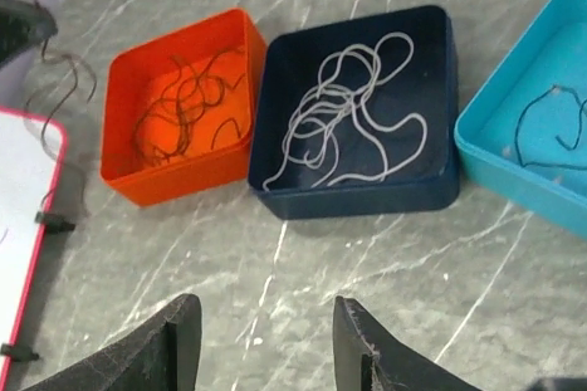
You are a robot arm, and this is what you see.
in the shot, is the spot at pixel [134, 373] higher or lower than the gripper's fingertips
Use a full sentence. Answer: The spot at pixel [134, 373] is lower in the shot.
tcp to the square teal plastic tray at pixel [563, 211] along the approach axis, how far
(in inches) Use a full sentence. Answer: The axial distance from the jaws to the square teal plastic tray at pixel [563, 211] is 8.0 inches.
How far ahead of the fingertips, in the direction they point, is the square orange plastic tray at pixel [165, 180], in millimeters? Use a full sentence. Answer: Counting only the direction the gripper points, the square orange plastic tray at pixel [165, 180] is ahead of the jaw tips by 335 millimeters.
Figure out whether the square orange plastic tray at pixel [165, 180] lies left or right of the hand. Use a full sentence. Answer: The side of the gripper that the square orange plastic tray at pixel [165, 180] is on is the left.
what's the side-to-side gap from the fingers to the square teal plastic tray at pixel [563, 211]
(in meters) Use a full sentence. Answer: For the fingers to line up with the square teal plastic tray at pixel [563, 211], the hand should shift 0.216 meters to the right.
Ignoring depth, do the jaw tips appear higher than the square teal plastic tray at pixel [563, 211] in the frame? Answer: No.
